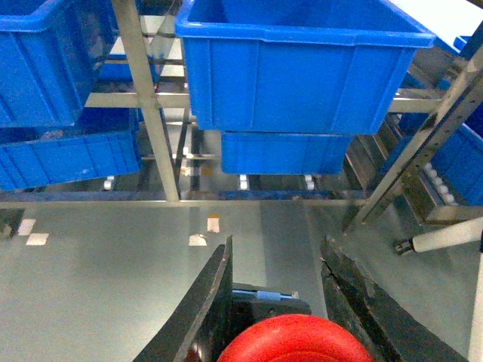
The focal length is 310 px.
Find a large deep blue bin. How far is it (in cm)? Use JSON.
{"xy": [250, 152], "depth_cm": 97.8}
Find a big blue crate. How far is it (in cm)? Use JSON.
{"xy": [282, 65], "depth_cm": 43.4}
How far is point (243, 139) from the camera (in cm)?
94.1
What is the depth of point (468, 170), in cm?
88.0
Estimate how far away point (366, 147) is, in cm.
112.4
